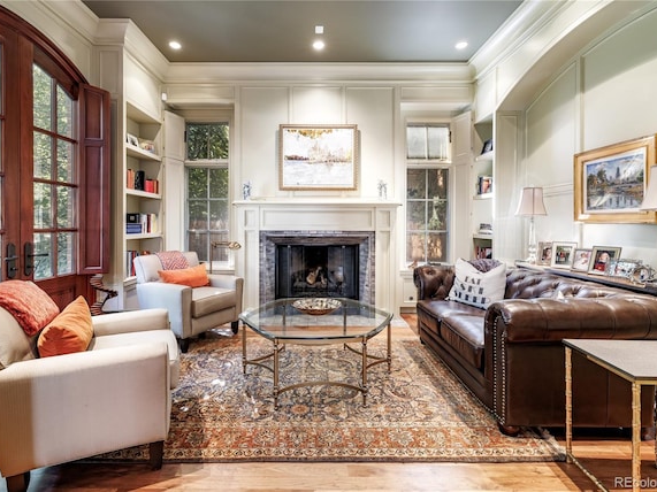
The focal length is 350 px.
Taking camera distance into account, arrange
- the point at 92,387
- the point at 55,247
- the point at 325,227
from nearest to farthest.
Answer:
the point at 92,387
the point at 55,247
the point at 325,227

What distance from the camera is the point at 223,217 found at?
4.91 metres

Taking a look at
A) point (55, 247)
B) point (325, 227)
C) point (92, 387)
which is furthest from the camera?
point (325, 227)

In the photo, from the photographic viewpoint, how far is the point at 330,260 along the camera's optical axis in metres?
4.74

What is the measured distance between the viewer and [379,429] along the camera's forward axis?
2.03 meters

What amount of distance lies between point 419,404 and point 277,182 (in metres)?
3.18

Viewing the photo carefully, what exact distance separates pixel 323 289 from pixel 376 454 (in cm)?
299

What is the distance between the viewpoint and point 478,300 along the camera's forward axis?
3.01 m

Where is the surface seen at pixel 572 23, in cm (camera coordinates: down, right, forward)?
(-183, 200, 292)

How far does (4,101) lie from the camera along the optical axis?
8.14 feet

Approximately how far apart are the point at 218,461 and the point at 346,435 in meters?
0.69

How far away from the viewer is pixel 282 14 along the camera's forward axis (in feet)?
11.0

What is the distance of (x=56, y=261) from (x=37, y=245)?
0.88 ft

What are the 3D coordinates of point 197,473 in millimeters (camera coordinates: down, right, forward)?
(1099, -635, 1680)

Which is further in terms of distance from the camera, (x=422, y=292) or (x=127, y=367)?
(x=422, y=292)

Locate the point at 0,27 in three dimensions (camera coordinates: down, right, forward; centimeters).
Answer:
(-156, -234, 244)

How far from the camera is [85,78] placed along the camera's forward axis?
3.39 meters

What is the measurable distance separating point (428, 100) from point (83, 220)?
4.21 metres

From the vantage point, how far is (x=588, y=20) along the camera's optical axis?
2796 millimetres

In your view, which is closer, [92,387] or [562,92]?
[92,387]

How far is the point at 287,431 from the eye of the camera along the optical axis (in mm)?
1991

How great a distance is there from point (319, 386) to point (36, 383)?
166 cm

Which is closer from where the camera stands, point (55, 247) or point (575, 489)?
point (575, 489)
